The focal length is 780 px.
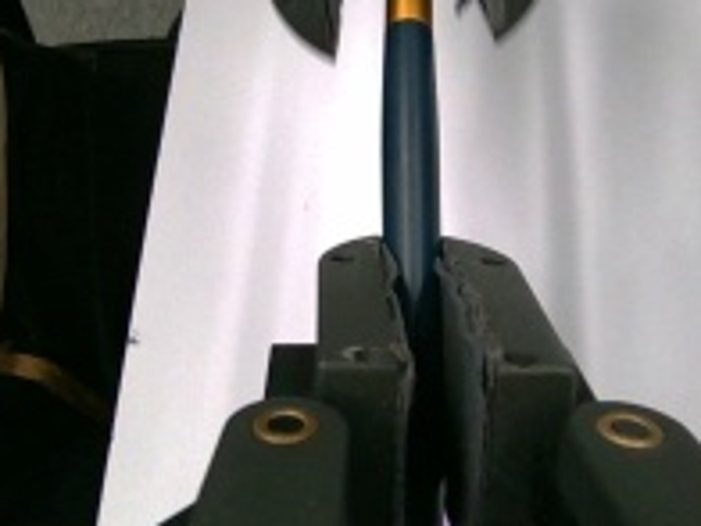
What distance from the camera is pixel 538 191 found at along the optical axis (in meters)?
0.21

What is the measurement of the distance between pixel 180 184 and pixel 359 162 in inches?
2.02

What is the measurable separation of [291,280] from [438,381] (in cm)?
11.2

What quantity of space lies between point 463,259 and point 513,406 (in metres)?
0.03

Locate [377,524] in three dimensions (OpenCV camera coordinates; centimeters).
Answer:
(0.3, 2.6, 7.8)

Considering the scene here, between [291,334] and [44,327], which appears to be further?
[44,327]

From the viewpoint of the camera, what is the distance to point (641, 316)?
0.19 meters

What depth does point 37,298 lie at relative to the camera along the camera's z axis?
0.32 meters

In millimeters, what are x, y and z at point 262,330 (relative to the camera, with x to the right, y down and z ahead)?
(-23, 17, 201)

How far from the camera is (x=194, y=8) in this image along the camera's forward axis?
0.807 feet

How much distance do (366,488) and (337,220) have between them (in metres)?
0.14

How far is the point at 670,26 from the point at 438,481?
180 mm

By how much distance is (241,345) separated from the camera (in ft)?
0.66

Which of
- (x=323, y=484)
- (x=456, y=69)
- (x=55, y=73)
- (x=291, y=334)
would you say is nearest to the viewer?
(x=323, y=484)

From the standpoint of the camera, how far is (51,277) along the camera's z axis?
329mm

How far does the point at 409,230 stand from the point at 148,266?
12.0 centimetres

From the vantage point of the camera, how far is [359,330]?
8.4cm

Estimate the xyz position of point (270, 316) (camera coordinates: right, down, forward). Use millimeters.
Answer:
(-21, 14, 202)

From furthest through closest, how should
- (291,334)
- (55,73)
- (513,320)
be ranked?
(55,73) → (291,334) → (513,320)

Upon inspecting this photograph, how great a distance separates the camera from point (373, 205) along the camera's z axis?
0.21 metres

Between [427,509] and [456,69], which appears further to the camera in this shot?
[456,69]

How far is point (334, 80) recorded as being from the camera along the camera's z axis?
0.23 meters
